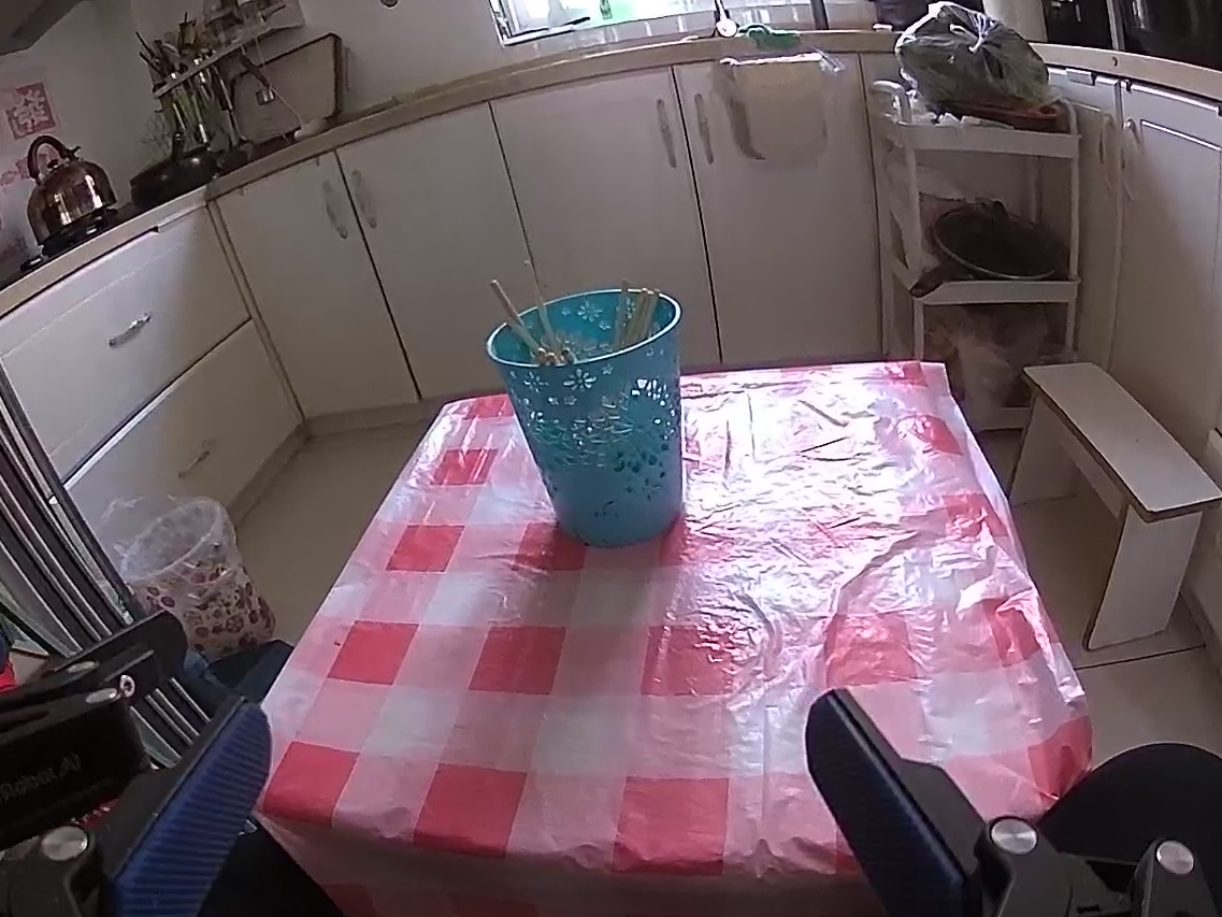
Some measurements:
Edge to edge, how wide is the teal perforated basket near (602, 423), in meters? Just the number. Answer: 0.114
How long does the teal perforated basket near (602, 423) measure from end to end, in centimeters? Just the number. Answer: 19.4
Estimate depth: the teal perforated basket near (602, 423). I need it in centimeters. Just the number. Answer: 42.2
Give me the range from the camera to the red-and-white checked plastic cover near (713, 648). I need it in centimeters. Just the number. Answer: 39.5
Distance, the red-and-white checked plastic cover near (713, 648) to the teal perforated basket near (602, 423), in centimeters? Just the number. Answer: 15.9
